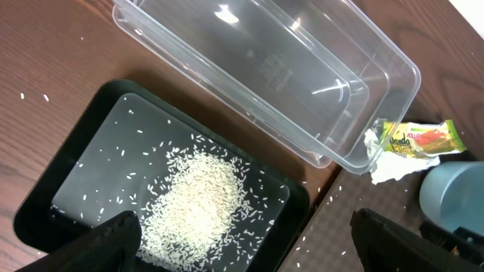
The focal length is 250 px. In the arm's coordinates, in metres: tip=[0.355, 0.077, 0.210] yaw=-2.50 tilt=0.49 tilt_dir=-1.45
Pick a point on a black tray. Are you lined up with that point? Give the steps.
Black tray: at (125, 109)
Spot straight below the gripper: (197, 157)
Offset right in the picture ≈ -0.082 m
Offset up in the picture ≈ 0.056 m
Picture right, in the arm's axes = (cos(yaw), sin(yaw)) = (cos(-2.50), sin(-2.50)) = (-0.801, -0.598)
Picture up, in the arm's axes = (-sin(yaw), cos(yaw)) = (0.598, -0.801)
Move = offset right · picture right + offset up · picture up = -0.082 · (-0.801, -0.598) + 0.056 · (0.598, -0.801) = (0.099, 0.004) m
Target = tip + move = (0.355, 0.077) + (0.099, 0.004) = (0.454, 0.081) m
Distance to move = √(0.099² + 0.004²) = 0.099 m
Lined up (within 0.02 m)? 0.099 ≥ 0.02, so no
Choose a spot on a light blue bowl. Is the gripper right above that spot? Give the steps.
Light blue bowl: at (451, 199)
Spot straight below the gripper: (197, 157)
Offset right in the picture ≈ 0.353 m
Offset up in the picture ≈ -0.061 m
Picture right, in the arm's axes = (cos(yaw), sin(yaw)) = (cos(-2.50), sin(-2.50)) = (-0.801, -0.598)
Picture up, in the arm's axes = (-sin(yaw), cos(yaw)) = (0.598, -0.801)
Move = offset right · picture right + offset up · picture up = 0.353 · (-0.801, -0.598) + (-0.061) · (0.598, -0.801) = (-0.319, -0.162) m
Target = tip + move = (0.355, 0.077) + (-0.319, -0.162) = (0.036, -0.085) m
Distance to move = √((-0.319)² + (-0.162)²) = 0.358 m
Lined up (within 0.02 m)? 0.358 ≥ 0.02, so no
